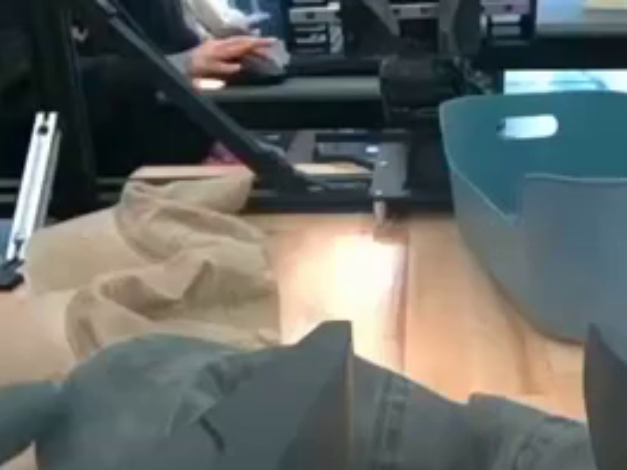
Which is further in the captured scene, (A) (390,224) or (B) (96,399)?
(A) (390,224)

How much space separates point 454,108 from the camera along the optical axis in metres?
0.677

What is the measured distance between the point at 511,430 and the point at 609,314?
0.181 metres

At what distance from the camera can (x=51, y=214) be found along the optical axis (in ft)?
2.607

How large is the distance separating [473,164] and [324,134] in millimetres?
426

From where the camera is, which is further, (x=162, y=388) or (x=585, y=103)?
(x=585, y=103)

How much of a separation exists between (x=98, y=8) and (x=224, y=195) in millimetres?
233

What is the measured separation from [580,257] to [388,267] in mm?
200

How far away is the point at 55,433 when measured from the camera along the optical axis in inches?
15.35

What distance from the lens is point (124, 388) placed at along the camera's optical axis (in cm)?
40.1

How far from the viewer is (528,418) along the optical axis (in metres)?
0.328

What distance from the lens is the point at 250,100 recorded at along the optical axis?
1075 millimetres

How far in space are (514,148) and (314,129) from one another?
43.8 cm

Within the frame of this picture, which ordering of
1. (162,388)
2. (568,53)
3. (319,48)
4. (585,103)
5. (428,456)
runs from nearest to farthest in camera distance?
(428,456) < (162,388) < (319,48) < (585,103) < (568,53)

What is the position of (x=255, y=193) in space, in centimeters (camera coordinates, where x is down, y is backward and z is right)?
(-4.2, -78.7, -5.5)

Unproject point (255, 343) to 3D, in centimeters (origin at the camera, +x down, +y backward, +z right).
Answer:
(6.7, -49.2, -3.4)

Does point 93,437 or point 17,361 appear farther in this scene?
point 17,361

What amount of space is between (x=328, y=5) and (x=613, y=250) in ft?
0.868

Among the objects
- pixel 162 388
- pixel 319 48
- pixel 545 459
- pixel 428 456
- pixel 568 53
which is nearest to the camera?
pixel 545 459

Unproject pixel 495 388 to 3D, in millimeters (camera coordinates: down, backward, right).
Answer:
(91, -452, 109)

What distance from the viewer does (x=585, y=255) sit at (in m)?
0.457

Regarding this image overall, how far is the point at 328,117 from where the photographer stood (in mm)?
1075

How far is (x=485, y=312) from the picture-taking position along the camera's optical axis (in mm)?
544
